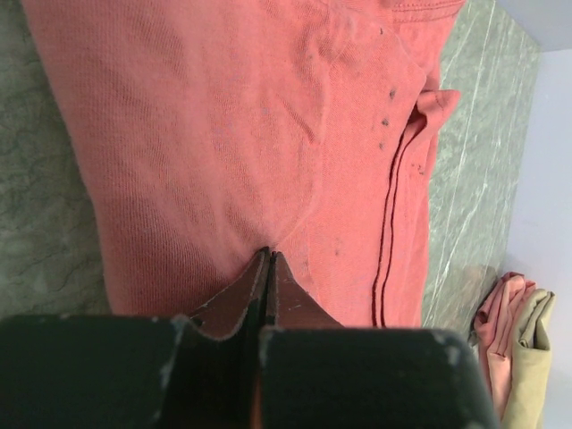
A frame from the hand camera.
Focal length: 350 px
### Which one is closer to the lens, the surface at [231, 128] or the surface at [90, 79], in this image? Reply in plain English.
That would be the surface at [90, 79].

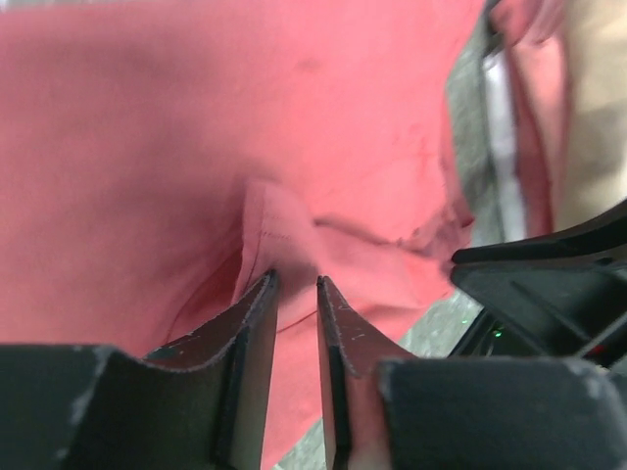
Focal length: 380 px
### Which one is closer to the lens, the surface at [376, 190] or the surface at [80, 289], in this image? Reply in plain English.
That would be the surface at [80, 289].

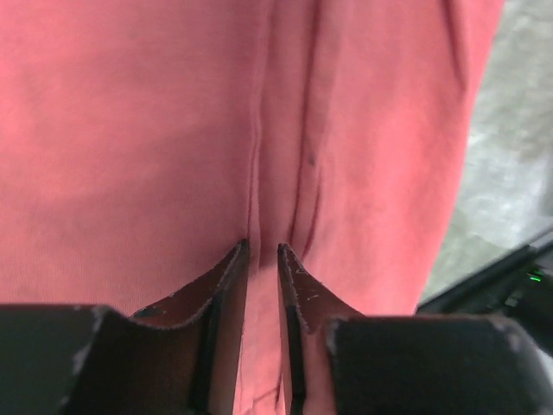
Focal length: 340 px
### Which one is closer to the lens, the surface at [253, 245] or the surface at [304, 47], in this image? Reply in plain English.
That would be the surface at [304, 47].

